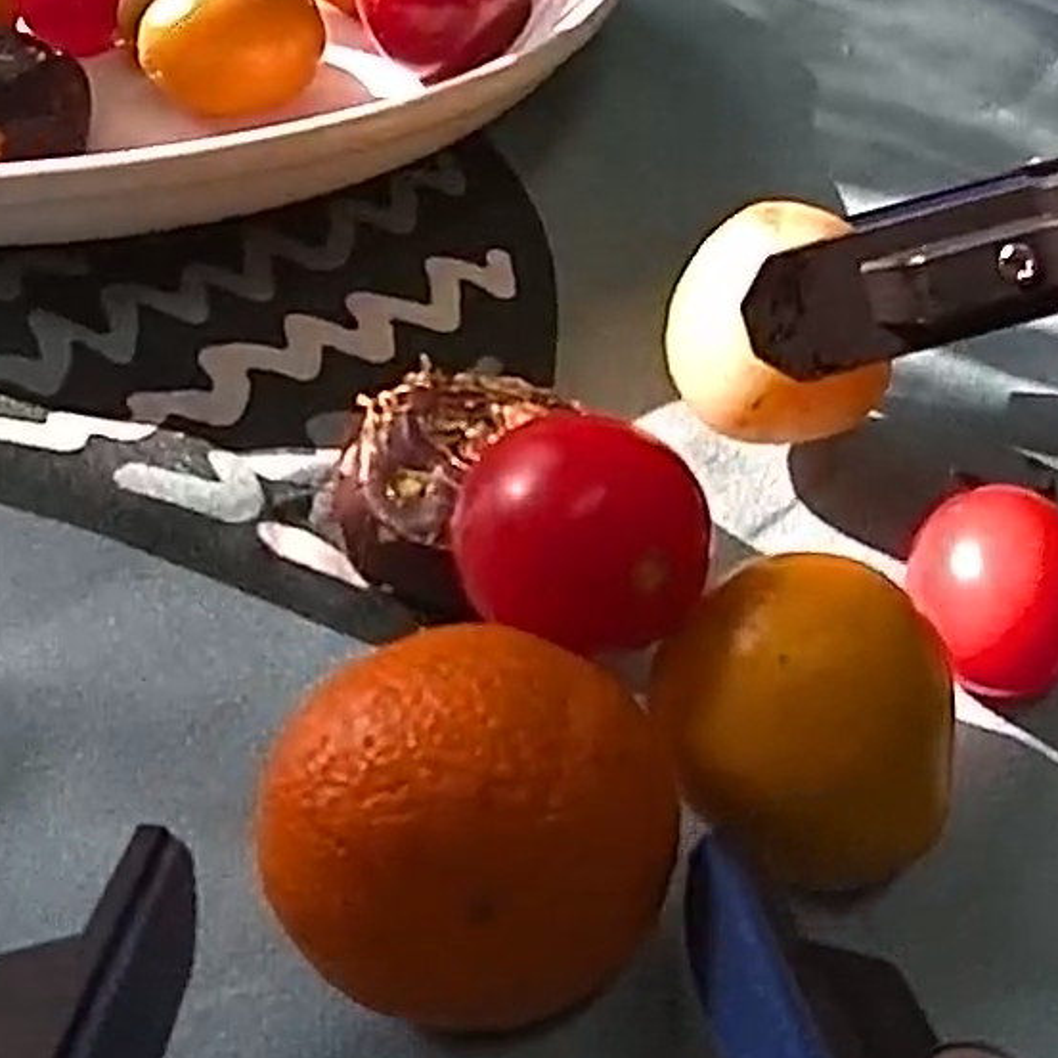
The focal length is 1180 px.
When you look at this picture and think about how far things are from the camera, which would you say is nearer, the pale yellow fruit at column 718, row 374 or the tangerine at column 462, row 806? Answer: the tangerine
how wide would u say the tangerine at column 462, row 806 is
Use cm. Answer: approx. 4.4 centimetres
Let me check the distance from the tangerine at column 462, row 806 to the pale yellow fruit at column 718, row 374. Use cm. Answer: approx. 8.7 centimetres
